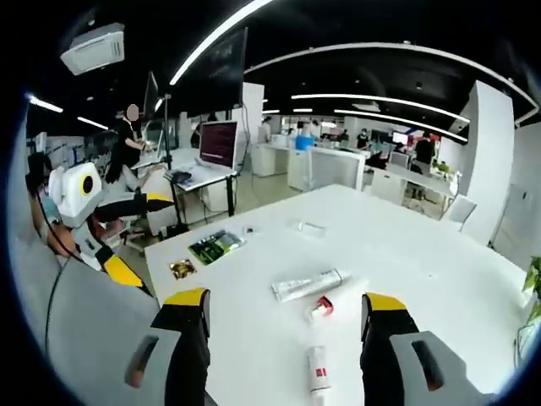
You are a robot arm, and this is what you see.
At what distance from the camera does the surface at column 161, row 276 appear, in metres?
0.362
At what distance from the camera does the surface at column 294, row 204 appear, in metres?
0.824
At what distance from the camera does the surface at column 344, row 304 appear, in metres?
0.335
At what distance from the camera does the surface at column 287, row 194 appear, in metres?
3.078
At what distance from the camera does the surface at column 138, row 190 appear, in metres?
1.328
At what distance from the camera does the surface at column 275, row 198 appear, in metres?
2.893
